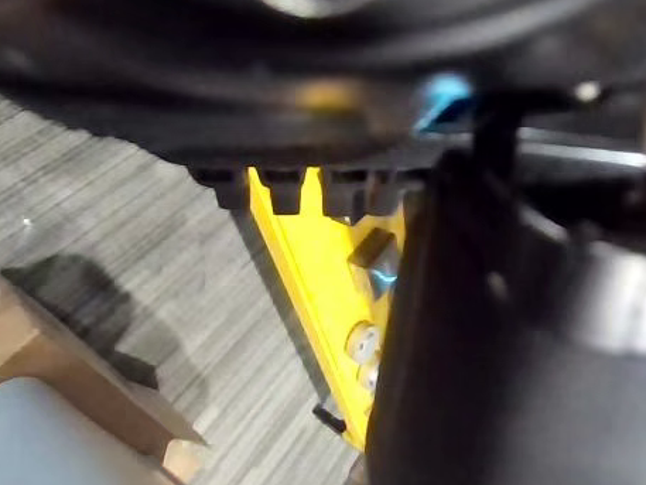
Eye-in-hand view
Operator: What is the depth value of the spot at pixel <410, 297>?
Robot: 64 mm
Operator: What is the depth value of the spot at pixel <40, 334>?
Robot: 513 mm
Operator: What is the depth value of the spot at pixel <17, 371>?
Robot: 493 mm
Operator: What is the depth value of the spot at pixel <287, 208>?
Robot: 118 mm
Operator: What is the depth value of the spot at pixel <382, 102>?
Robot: 50 mm
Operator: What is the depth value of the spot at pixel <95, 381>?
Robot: 542 mm
